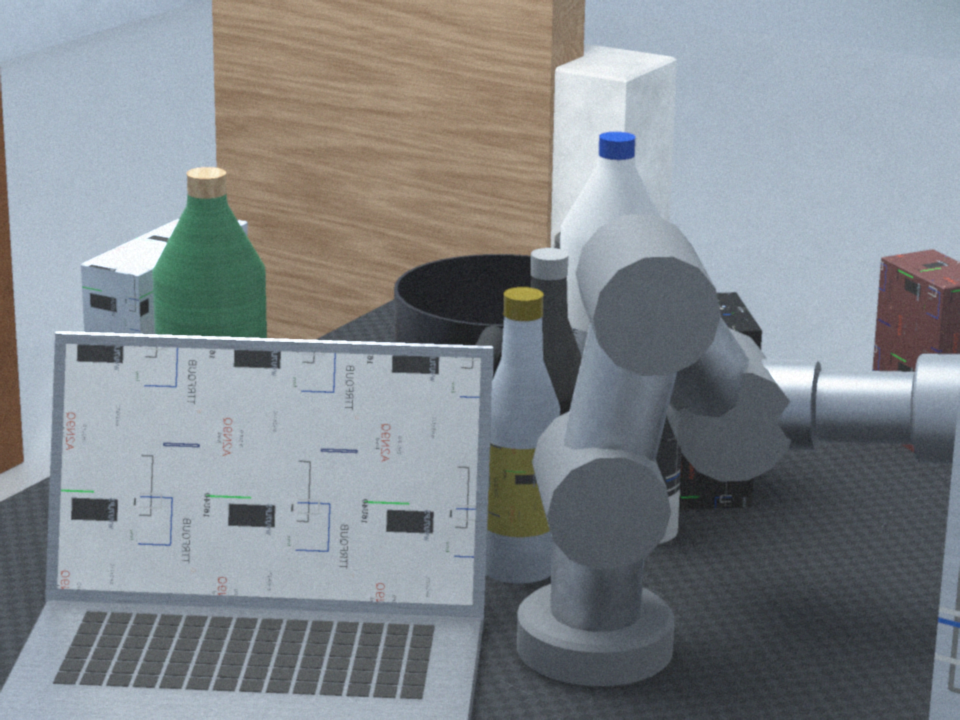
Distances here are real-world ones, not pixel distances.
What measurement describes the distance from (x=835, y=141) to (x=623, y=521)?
4.172m

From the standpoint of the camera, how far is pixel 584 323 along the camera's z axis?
1.955 m

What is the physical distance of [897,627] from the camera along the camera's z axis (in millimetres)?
1806

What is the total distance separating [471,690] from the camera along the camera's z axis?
1.681m

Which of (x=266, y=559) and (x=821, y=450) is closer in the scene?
(x=266, y=559)

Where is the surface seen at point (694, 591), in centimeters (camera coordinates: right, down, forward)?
(16.8, 18.1, 185.8)

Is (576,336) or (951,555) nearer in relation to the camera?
(951,555)

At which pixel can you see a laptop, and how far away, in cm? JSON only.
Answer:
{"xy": [261, 531], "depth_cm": 179.4}

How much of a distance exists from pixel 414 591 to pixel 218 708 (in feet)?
0.662

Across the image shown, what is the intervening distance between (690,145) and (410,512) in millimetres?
3975

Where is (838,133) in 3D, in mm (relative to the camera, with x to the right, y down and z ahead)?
(875, -553, 5792)

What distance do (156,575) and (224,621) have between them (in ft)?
0.224

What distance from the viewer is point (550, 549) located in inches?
73.68

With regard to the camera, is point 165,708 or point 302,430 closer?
point 165,708

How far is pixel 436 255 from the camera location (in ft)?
11.232

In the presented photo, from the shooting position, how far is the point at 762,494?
6.670ft

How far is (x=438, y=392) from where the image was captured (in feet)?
5.867

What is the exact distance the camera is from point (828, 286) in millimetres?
4728
